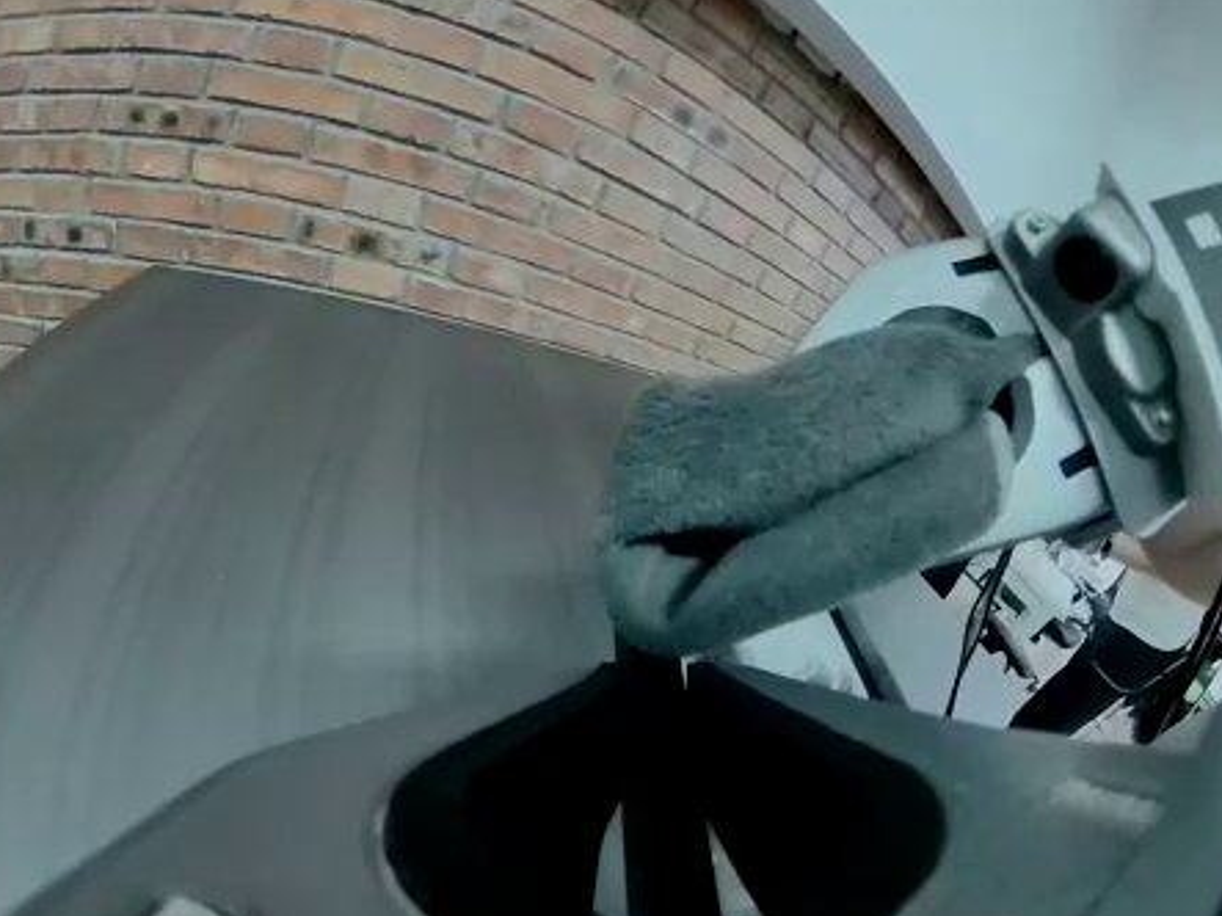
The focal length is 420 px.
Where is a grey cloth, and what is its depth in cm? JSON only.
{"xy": [809, 489], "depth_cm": 8.9}
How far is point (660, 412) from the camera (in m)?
0.089
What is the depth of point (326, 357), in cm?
39.2
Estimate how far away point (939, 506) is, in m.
0.083
